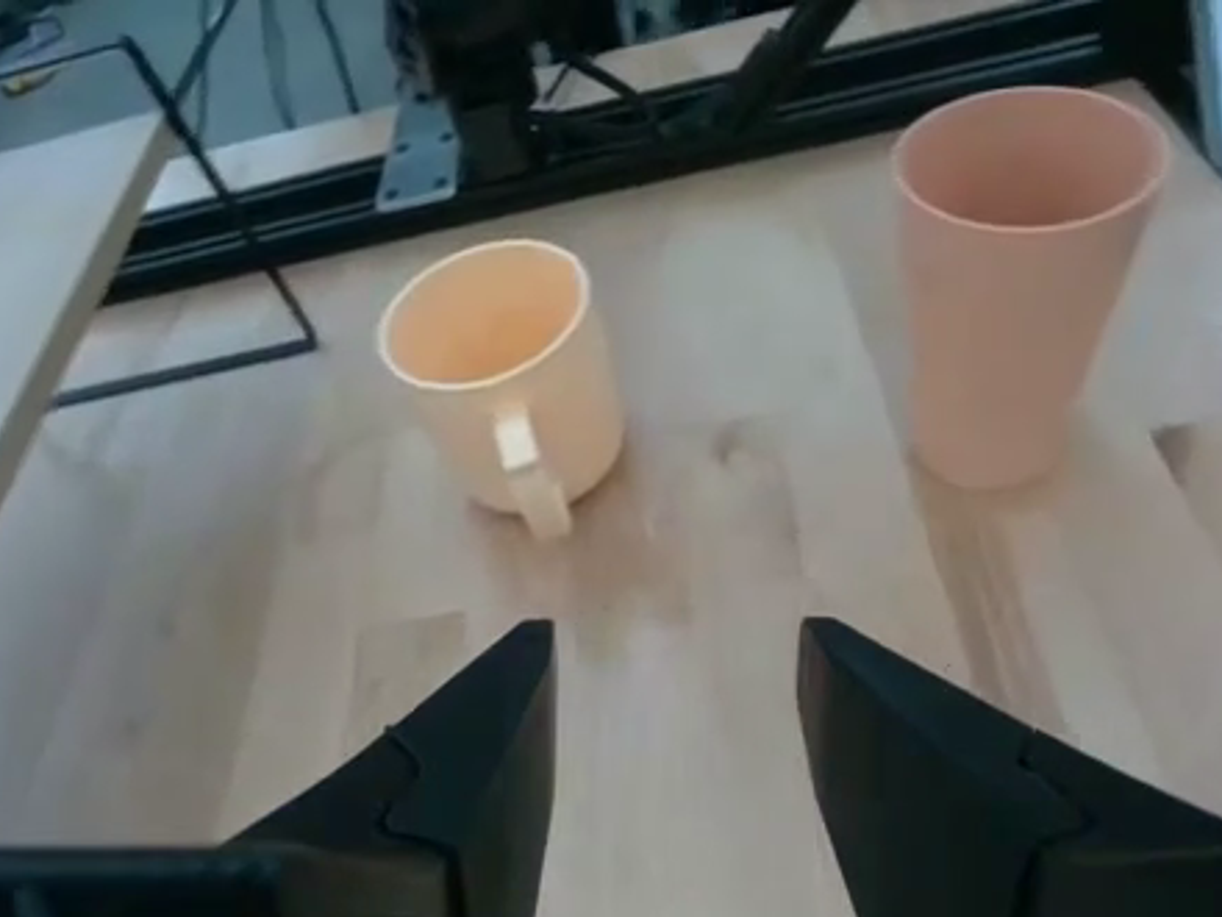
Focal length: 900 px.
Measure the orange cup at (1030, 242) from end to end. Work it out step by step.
Physical size ≈ 14.0 cm
Endpoints: (1030, 87), (1030, 479)
Apparent size = 479 - 87 = 392 px
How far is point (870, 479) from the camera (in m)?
0.37
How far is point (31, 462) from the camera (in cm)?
51.4
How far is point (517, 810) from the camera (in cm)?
7.8
